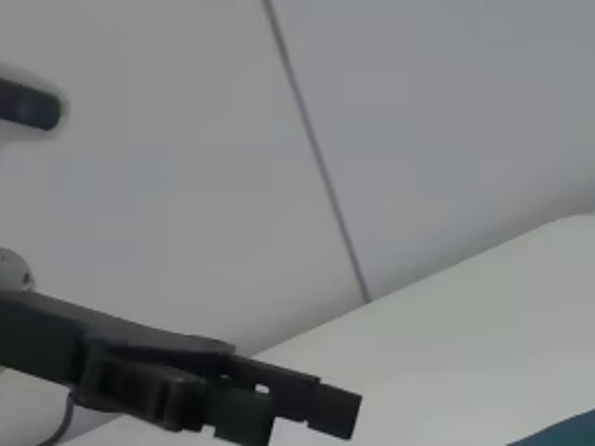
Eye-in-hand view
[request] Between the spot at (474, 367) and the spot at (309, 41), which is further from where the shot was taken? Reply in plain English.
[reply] Comparing the spot at (309, 41) with the spot at (474, 367), the object at greater depth is the spot at (309, 41).
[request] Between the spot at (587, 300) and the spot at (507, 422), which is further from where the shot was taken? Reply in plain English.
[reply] Comparing the spot at (507, 422) with the spot at (587, 300), the object at greater depth is the spot at (587, 300).
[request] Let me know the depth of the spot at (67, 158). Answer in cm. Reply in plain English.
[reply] Along the camera's viewing axis, the spot at (67, 158) is 89.5 centimetres out.
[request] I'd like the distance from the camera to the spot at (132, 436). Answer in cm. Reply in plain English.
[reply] The distance from the camera to the spot at (132, 436) is 87.3 centimetres.
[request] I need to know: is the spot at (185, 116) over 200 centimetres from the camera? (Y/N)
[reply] N
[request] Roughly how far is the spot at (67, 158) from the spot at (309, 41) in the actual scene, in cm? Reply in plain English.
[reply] The spot at (309, 41) lies at a distance from the spot at (67, 158) of about 17.9 centimetres.
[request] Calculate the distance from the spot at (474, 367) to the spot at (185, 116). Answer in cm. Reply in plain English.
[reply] The estimated distance from the spot at (185, 116) to the spot at (474, 367) is 26.8 centimetres.
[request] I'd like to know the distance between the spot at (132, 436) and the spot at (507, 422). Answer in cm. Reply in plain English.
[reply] The straight-line distance between the spot at (132, 436) and the spot at (507, 422) is 27.9 centimetres.
